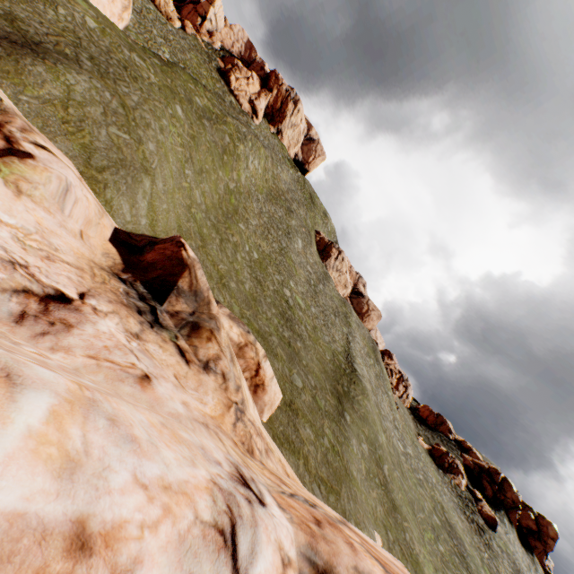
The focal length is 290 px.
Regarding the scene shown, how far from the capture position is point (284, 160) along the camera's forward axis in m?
69.8

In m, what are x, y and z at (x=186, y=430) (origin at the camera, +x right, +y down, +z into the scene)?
(-1.78, 2.53, 5.07)

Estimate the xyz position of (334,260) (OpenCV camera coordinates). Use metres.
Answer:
(10.39, -5.84, 63.31)

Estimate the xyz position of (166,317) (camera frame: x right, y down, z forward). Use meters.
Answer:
(-4.36, 1.09, 10.37)

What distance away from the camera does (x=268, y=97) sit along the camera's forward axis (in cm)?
6769

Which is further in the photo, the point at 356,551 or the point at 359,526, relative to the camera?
the point at 359,526

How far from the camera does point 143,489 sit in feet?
8.06

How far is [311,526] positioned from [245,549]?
2.55 metres

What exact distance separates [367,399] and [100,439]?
3125 cm

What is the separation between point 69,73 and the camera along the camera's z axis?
13477mm

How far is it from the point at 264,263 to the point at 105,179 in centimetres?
2013

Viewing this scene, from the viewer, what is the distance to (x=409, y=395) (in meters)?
61.2

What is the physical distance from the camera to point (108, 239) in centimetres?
1176

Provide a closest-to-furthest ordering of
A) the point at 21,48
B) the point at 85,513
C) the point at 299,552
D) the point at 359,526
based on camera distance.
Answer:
the point at 85,513, the point at 299,552, the point at 21,48, the point at 359,526

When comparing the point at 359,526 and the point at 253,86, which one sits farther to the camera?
the point at 253,86

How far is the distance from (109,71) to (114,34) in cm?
634

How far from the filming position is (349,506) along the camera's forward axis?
16.6m

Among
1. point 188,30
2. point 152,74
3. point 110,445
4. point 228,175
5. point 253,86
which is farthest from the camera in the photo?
point 253,86

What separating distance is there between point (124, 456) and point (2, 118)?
11862 mm

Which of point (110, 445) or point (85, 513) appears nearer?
point (85, 513)

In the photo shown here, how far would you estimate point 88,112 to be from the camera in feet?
44.8

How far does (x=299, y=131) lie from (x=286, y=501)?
8367cm

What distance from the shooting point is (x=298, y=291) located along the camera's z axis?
120 ft
